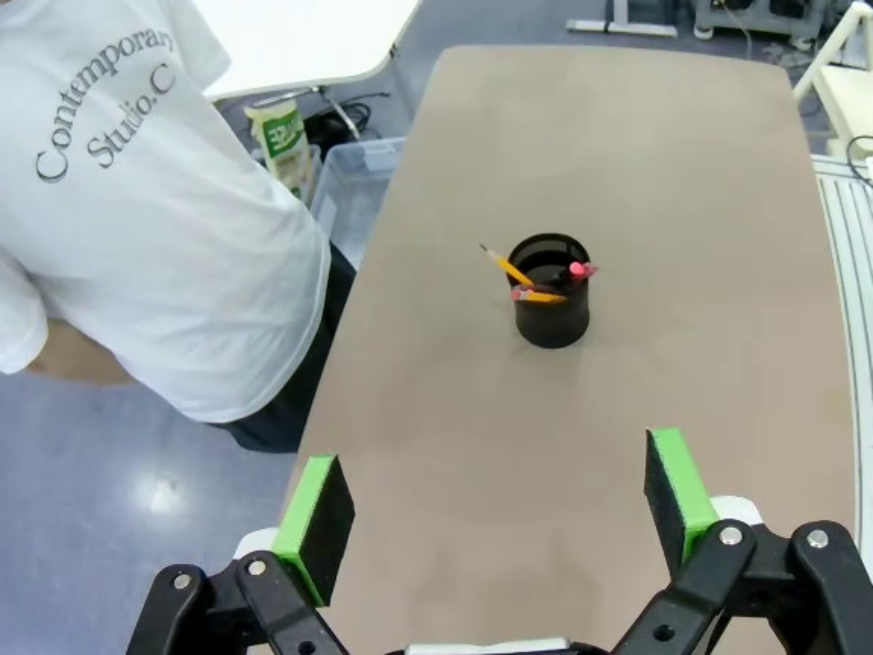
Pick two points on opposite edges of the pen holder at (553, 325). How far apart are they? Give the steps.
Physical span ≈ 12.1 cm
Edge pixels: (548, 234), (548, 347)
Span in pixels = 347 − 234 = 113 px
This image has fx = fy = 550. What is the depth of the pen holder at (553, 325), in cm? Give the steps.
Distance from the camera = focal length × physical span ÷ span in pixels = 550 × 12.1 ÷ 113 = 58.9 cm
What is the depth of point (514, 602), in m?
0.465
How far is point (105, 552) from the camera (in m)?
1.452
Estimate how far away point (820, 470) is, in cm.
47.6
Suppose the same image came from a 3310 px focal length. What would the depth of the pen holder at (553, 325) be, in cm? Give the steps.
Distance from the camera = focal length × physical span ÷ span in pixels = 3310 × 12.1 ÷ 113 = 354.4 cm
